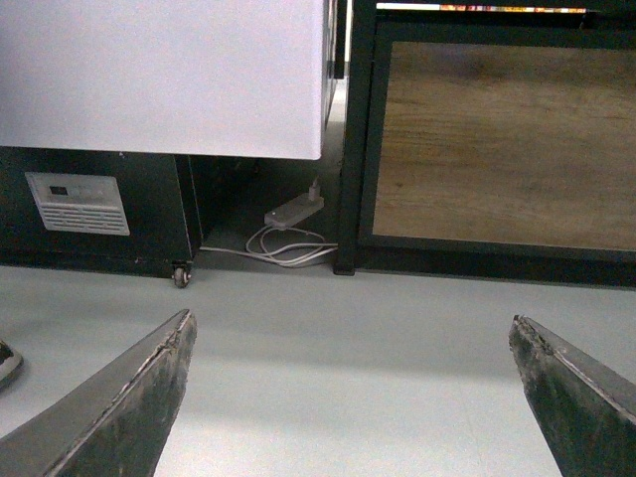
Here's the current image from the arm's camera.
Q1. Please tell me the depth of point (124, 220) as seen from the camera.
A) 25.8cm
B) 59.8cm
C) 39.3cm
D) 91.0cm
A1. D

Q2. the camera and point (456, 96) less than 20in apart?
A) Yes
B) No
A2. B

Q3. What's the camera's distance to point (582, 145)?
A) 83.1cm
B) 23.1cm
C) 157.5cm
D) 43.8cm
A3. A

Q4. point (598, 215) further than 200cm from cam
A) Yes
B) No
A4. B

